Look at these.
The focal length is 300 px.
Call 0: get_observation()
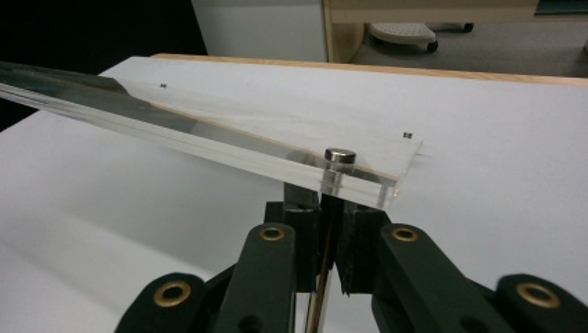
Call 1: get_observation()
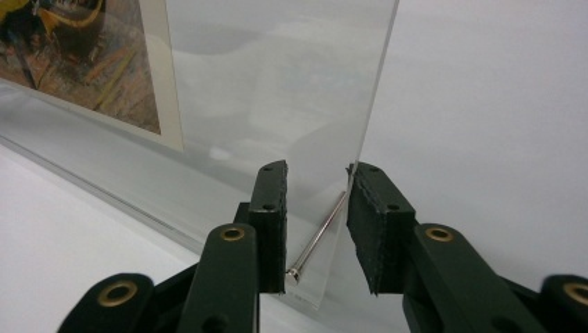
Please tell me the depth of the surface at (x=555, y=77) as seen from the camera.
8.8 in

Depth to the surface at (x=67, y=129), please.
9.4 in

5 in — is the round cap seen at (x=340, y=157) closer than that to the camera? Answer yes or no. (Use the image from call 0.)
yes

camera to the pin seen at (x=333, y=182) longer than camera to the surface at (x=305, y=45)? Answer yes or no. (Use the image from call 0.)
no

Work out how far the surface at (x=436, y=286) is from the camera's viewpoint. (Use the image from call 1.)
2.3 in

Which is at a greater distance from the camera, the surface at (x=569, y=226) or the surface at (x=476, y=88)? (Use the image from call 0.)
the surface at (x=476, y=88)

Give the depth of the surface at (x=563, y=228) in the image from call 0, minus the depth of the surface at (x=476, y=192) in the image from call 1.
1.4 in

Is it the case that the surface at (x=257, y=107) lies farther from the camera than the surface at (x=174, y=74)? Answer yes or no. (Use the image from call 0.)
no

